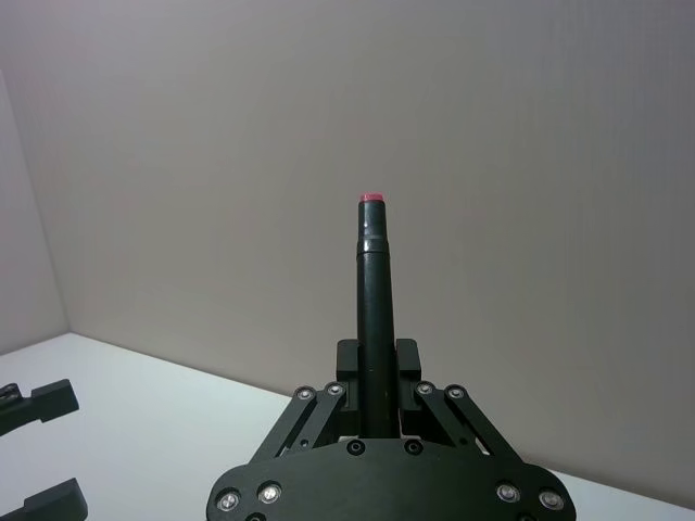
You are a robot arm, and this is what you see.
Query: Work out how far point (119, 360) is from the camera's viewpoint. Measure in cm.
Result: 64 cm or so.
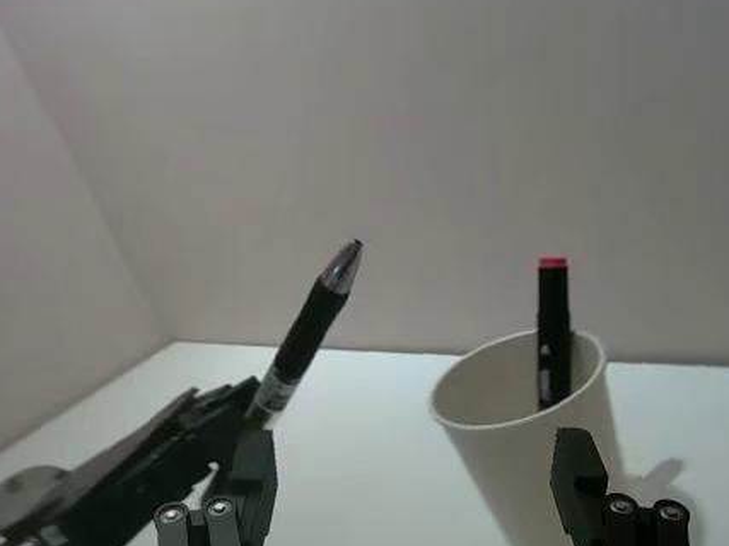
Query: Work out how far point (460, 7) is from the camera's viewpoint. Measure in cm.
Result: 47 cm or so.
